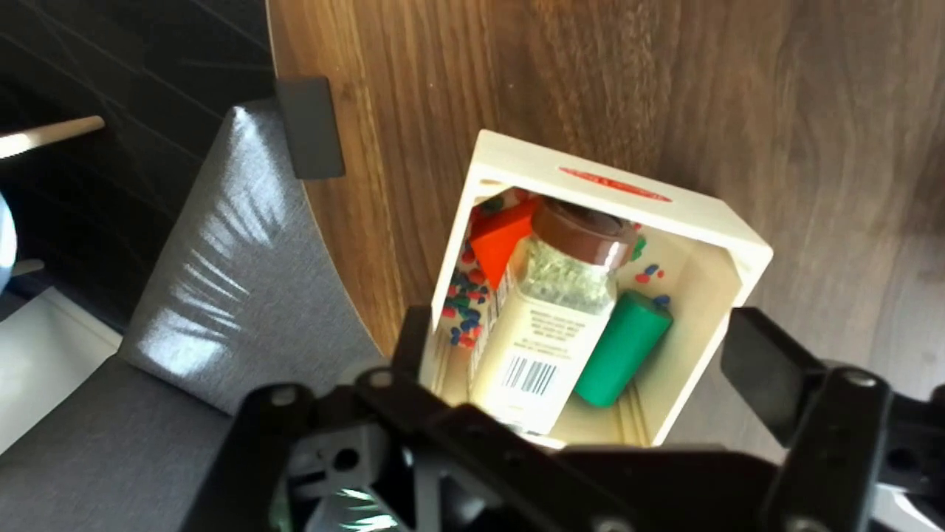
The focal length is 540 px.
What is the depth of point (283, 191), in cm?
100.0
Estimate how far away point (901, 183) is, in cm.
27.1
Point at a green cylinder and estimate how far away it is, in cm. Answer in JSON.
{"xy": [623, 347], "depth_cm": 28.9}
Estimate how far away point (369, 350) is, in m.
1.122
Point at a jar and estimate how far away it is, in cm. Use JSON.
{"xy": [545, 326], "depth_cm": 22.9}
